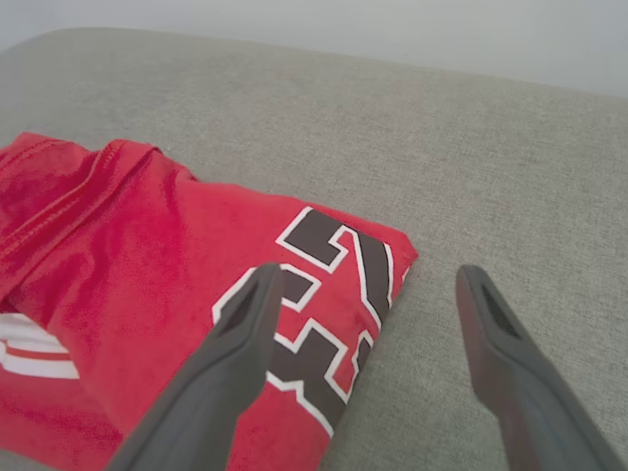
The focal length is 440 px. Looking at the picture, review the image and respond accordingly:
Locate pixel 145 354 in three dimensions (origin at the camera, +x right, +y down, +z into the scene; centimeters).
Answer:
(-6.6, 4.6, 18.4)

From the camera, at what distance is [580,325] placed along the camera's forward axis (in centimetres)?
19.6

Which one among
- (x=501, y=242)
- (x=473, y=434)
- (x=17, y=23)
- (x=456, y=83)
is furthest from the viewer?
(x=17, y=23)

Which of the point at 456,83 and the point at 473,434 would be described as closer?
the point at 473,434

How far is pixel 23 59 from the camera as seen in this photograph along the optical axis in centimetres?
53.2

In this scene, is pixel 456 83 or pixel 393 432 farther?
pixel 456 83

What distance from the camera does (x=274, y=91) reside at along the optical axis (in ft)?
1.216

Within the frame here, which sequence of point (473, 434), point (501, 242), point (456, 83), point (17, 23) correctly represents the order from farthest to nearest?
point (17, 23) → point (456, 83) → point (501, 242) → point (473, 434)

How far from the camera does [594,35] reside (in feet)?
1.377

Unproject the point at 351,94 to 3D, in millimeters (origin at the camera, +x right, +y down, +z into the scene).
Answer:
(30, -115, 351)

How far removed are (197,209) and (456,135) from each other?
0.181 meters

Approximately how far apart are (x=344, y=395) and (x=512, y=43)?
0.458 metres

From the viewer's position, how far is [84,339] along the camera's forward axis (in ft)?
0.641

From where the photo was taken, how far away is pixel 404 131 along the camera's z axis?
307 millimetres

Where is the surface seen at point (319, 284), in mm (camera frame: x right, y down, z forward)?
(3, 21, 188)

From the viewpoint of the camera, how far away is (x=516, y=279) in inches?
8.51

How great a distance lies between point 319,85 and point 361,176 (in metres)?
0.129

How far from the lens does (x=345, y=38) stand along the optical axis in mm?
575

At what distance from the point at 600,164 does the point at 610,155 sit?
0.014 metres

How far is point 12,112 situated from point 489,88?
436 mm

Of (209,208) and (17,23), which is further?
(17,23)

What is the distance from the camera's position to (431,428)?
0.608 feet

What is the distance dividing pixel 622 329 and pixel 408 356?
10.0cm
